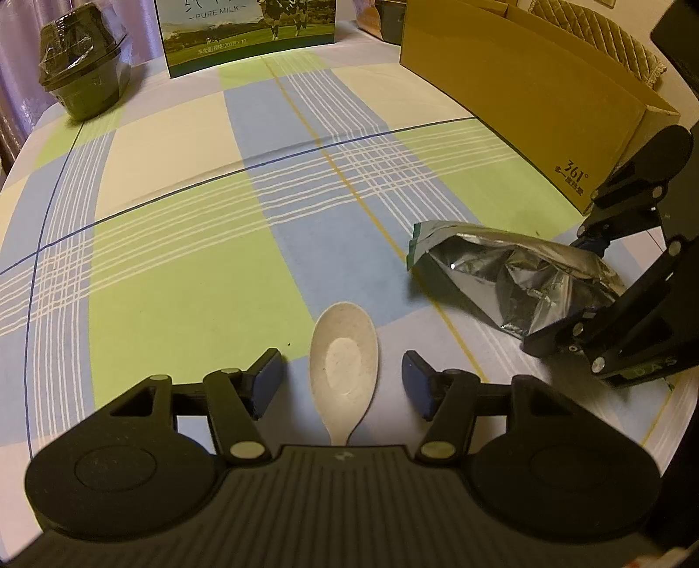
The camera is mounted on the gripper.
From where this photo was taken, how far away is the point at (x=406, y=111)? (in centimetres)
31.4 centimetres

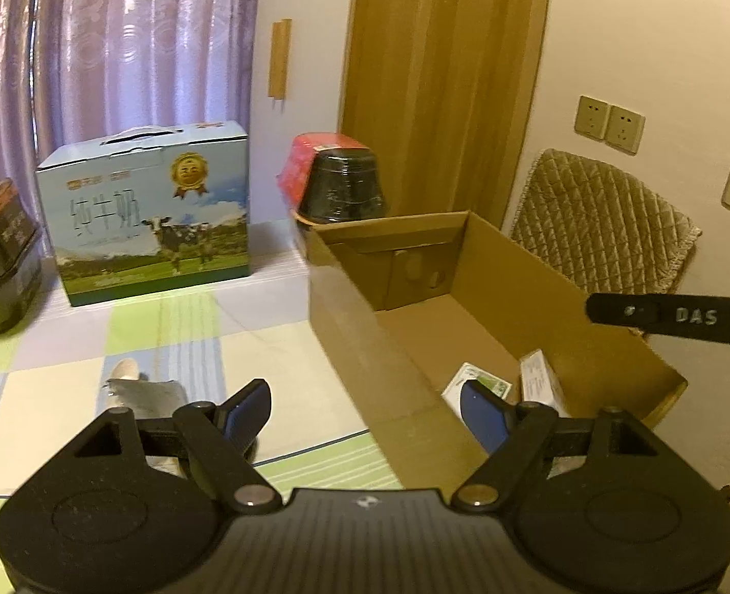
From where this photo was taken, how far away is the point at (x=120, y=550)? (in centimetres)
4.0 centimetres

